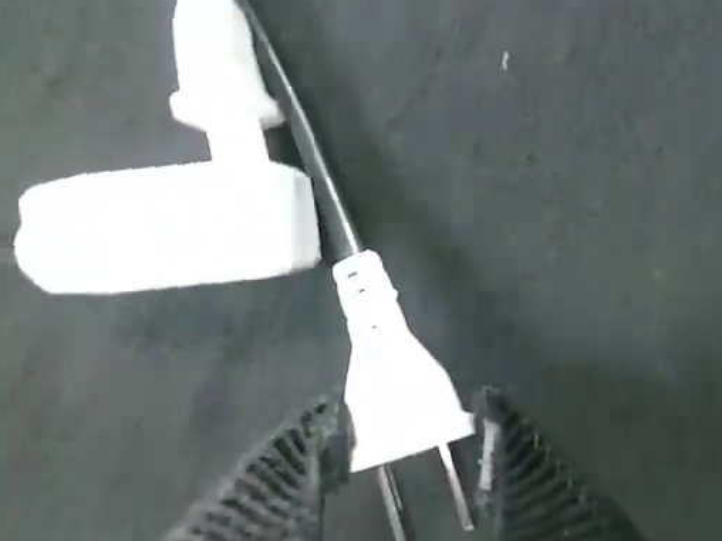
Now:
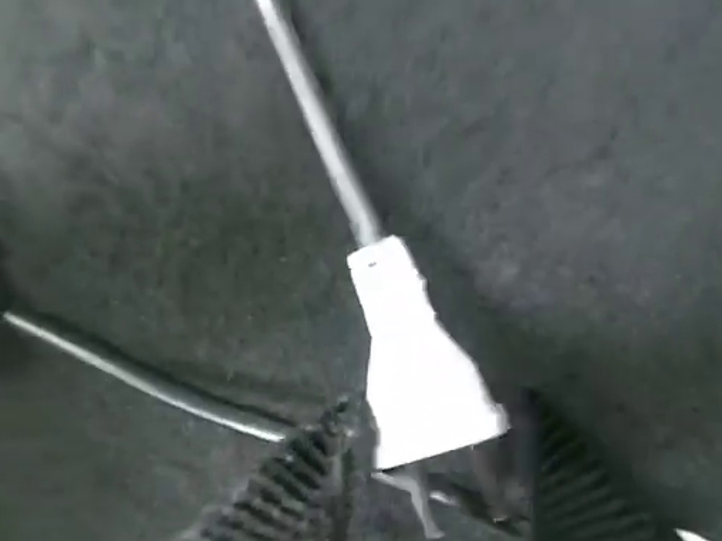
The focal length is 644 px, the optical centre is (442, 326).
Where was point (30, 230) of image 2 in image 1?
out of view
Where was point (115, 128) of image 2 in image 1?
out of view
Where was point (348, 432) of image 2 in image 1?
on the gripper
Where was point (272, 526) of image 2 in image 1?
on the gripper
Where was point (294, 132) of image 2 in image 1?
out of view
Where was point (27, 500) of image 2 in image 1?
out of view
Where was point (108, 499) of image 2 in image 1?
out of view
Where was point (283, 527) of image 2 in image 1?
on the gripper
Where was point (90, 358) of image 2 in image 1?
out of view
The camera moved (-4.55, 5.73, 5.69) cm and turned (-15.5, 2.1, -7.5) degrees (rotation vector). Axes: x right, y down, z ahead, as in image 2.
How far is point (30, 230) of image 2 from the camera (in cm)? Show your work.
Match in image 1: out of view, so can't triangulate
Depth by eye ≈ 12.8 cm
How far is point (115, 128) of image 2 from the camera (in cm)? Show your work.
Match in image 1: out of view, so can't triangulate
Depth by eye ≈ 11.9 cm
